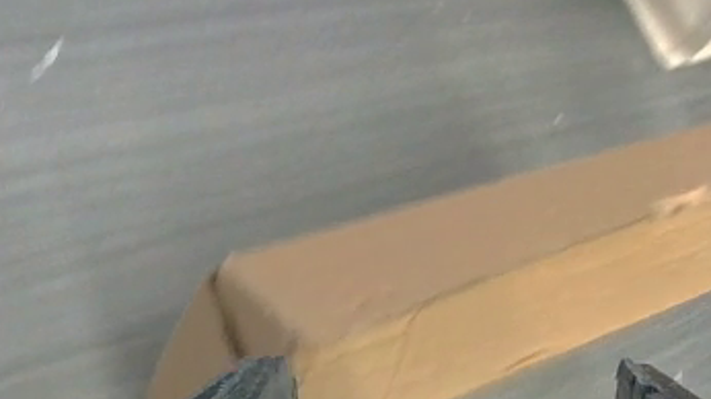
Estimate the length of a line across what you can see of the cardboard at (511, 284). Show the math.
Real span ≈ 6.4 cm
Edge pixels: (485, 186), (534, 365)
Span in pixels = sqrt((534 - 485)^2 + (365 - 186)^2) = 186 px
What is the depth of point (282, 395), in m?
0.15
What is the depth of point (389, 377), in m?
0.24
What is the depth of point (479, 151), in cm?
51.0
